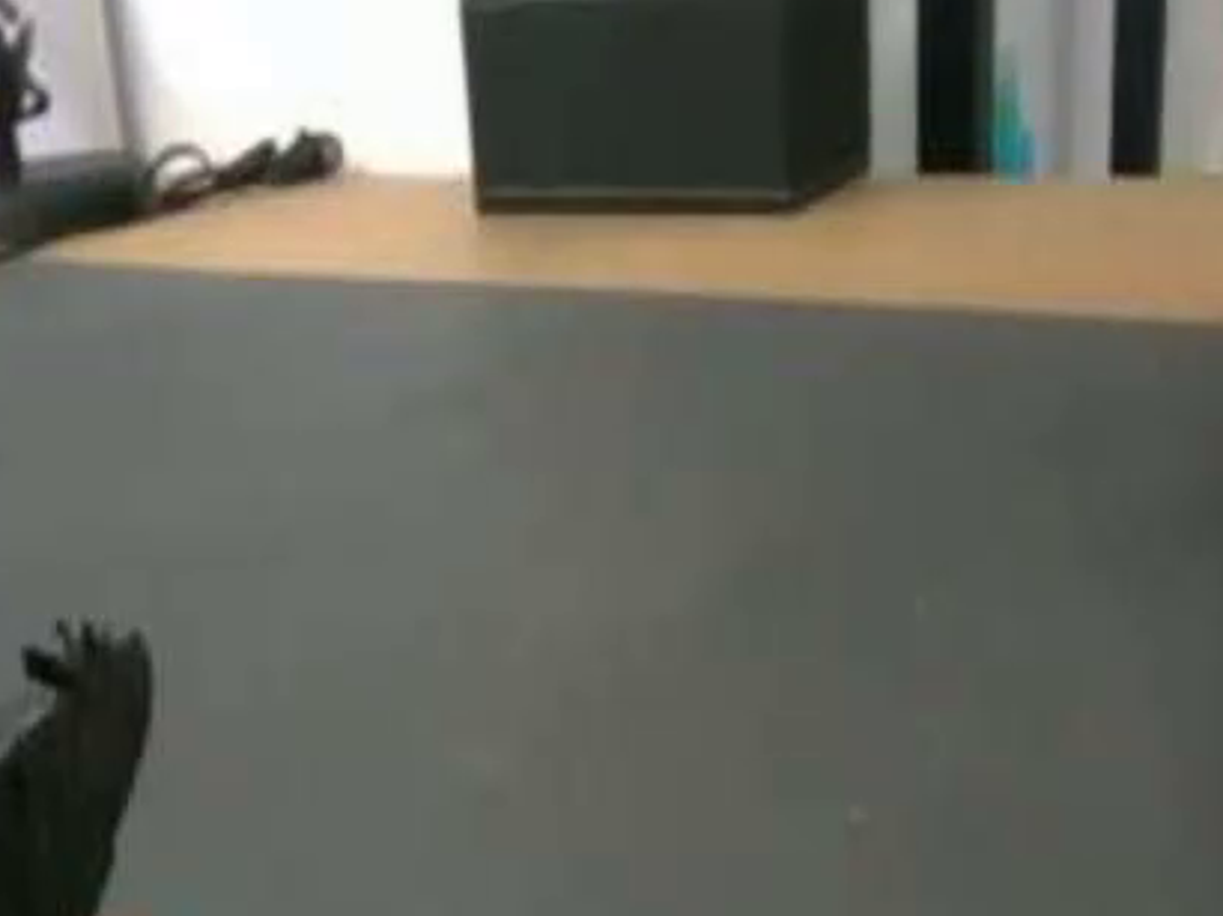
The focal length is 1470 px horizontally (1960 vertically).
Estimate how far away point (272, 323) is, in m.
0.677
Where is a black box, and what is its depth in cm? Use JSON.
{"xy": [702, 85], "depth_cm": 77.1}
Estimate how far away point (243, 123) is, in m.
1.113
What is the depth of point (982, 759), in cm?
31.8
